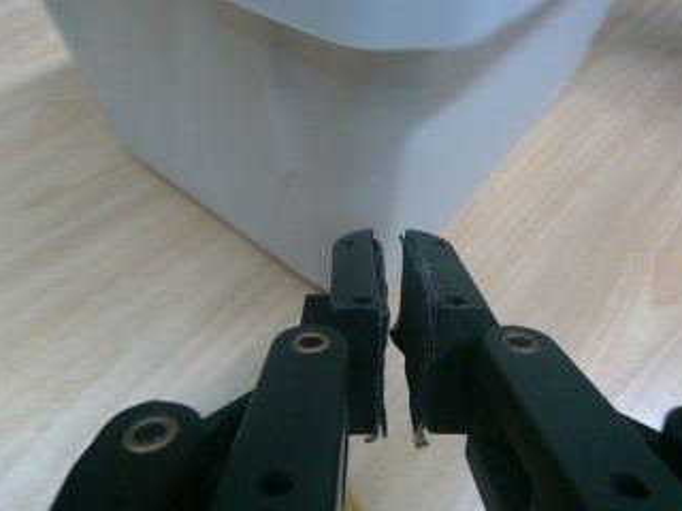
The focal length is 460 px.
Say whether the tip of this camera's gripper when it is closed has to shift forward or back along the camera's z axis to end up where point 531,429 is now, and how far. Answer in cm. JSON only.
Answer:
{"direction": "back", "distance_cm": 5.7}

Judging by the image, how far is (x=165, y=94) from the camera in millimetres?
156

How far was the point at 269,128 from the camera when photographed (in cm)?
13.1

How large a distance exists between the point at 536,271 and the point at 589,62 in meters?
0.175

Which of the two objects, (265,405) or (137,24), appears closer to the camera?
(265,405)

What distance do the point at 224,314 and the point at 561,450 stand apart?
14.5 centimetres

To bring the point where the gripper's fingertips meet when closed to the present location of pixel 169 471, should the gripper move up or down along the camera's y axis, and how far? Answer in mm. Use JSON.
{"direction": "down", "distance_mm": 17}

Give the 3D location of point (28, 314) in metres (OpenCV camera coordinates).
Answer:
(-0.119, 0.022, 0.177)

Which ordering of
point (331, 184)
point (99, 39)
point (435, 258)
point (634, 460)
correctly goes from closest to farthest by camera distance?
point (634, 460), point (435, 258), point (331, 184), point (99, 39)

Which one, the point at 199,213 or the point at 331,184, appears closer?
the point at 331,184

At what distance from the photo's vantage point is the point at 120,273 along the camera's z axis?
18.8 cm

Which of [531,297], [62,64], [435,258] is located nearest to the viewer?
[435,258]

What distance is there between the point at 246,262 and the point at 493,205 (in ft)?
0.381

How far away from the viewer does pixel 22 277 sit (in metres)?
0.186

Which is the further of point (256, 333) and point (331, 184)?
point (256, 333)

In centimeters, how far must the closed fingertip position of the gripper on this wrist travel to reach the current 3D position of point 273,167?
5.6

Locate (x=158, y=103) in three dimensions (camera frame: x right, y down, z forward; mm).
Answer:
(-64, -53, 162)

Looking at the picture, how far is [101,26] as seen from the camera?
0.502 ft

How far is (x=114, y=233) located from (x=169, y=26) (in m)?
0.102

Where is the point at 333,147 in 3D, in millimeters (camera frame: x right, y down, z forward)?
(-2, -28, 121)

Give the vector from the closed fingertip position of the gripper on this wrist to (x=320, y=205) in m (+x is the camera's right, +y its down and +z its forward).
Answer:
(-0.016, -0.022, 0.019)

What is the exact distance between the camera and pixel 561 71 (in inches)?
9.41

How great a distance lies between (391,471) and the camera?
14.9 centimetres

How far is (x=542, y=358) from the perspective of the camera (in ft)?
0.227

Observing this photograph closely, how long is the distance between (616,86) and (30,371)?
331 millimetres

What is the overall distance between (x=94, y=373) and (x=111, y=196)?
0.085 m

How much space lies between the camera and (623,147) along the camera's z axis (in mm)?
244
